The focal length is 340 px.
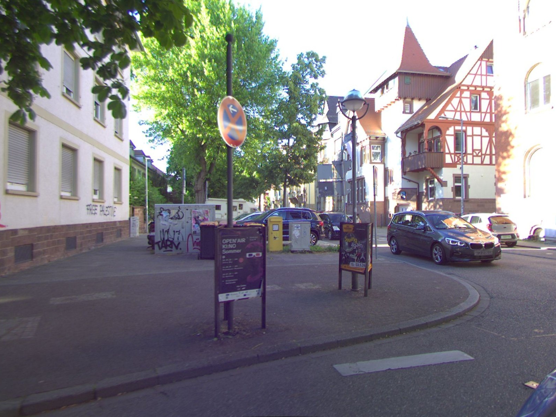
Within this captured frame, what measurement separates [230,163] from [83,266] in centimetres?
3518

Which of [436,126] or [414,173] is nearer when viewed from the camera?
[436,126]

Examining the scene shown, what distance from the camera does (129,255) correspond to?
36.2 ft

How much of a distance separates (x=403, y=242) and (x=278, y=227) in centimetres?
455

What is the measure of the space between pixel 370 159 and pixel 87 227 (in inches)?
1123

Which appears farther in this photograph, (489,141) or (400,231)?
(489,141)

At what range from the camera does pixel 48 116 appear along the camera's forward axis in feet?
31.4

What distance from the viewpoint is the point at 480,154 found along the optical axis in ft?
96.9

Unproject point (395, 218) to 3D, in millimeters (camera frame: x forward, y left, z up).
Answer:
(13503, -4621, -378)

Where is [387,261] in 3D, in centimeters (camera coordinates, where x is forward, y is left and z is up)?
(1034, -329, -152)

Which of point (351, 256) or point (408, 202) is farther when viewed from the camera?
point (408, 202)

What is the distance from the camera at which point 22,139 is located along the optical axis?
861cm

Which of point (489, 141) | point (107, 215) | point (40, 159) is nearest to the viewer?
point (40, 159)

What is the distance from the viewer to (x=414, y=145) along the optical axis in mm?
32421

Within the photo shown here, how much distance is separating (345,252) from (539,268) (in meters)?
5.97

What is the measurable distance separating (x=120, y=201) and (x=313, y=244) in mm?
9593

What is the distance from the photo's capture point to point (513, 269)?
895 cm

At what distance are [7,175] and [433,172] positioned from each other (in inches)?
1191

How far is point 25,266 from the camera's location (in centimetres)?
839

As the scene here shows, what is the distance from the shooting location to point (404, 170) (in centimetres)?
3218

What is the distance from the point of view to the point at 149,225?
12759 millimetres

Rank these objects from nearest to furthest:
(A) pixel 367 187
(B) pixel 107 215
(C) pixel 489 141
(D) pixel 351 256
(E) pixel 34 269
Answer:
(D) pixel 351 256, (E) pixel 34 269, (B) pixel 107 215, (C) pixel 489 141, (A) pixel 367 187

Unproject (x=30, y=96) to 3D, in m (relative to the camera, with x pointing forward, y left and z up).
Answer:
(5.22, 3.74, 1.63)
